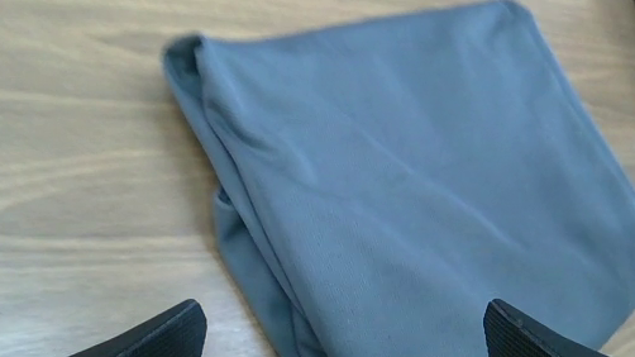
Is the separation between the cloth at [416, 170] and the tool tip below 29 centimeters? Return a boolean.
true

